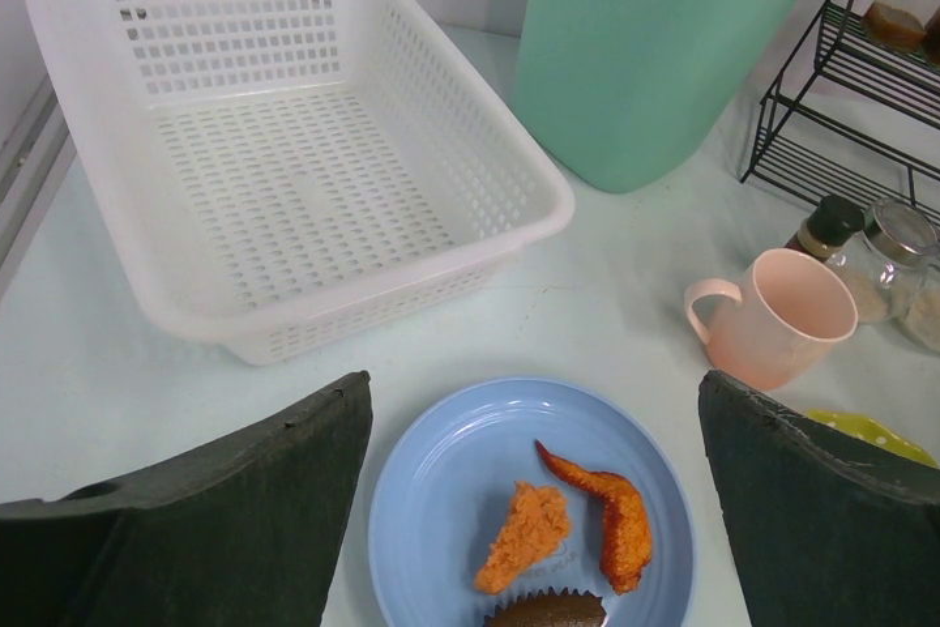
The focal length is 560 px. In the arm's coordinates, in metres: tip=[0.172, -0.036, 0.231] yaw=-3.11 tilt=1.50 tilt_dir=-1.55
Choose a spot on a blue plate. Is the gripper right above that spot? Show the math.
Blue plate: pixel (461, 456)
Spot straight below the gripper: (447, 568)
Error right in the picture ~ 0.003 m
Error up in the picture ~ 0.068 m
Picture right, in the arm's axes = (cos(yaw), sin(yaw)) = (cos(-3.11), sin(-3.11)) = (-1.000, -0.032)
Picture up, in the arm's axes = (-sin(yaw), cos(yaw)) = (0.032, -1.000)
Move = error right * picture right + error up * picture up = 0.003 * (-1.000, -0.032) + 0.068 * (0.032, -1.000) = (-0.001, -0.068) m
Target = tip + move = (0.172, -0.036) + (-0.001, -0.068) = (0.171, -0.104) m
Length of the move = sqrt((-0.001)**2 + (-0.068)**2) = 0.068 m
Lined up (within 0.02 m)? 0.068 >= 0.02, so no
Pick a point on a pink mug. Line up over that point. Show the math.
Pink mug: pixel (791, 333)
Spot straight below the gripper: (447, 568)
Error right in the picture ~ 0.220 m
Error up in the picture ~ 0.149 m
Picture right, in the arm's axes = (cos(yaw), sin(yaw)) = (cos(-3.11), sin(-3.11)) = (-1.000, -0.032)
Picture up, in the arm's axes = (-sin(yaw), cos(yaw)) = (0.032, -1.000)
Move = error right * picture right + error up * picture up = 0.220 * (-1.000, -0.032) + 0.149 * (0.032, -1.000) = (-0.215, -0.156) m
Target = tip + move = (0.172, -0.036) + (-0.215, -0.156) = (-0.043, -0.192) m
Length of the move = sqrt((-0.215)**2 + (-0.156)**2) = 0.266 m
Lined up already (within 0.02 m)? 0.266 >= 0.02, so no
